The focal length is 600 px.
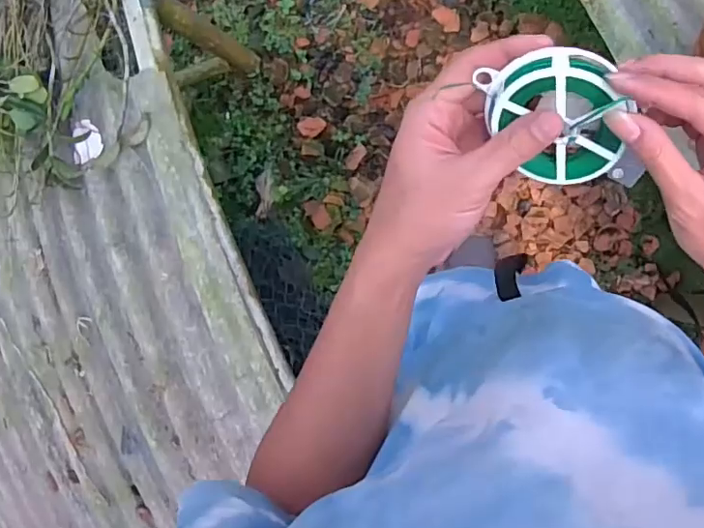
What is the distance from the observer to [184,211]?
0.925m

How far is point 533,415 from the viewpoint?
0.928 feet

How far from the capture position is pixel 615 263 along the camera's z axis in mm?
1307

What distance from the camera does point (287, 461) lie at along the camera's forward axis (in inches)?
15.79

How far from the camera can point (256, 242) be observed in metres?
1.390

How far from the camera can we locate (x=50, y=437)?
1013 millimetres

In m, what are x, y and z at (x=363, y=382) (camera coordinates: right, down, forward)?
(0.006, 0.076, 0.380)

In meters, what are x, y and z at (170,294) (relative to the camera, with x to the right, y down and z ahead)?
(-0.296, 0.049, 0.931)

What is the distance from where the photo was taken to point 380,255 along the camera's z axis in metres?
0.352

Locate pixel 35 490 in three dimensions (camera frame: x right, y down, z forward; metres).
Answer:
(-0.670, 0.449, 1.033)

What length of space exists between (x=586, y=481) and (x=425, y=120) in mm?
210

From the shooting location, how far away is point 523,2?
4.366ft

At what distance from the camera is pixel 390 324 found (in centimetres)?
37.6
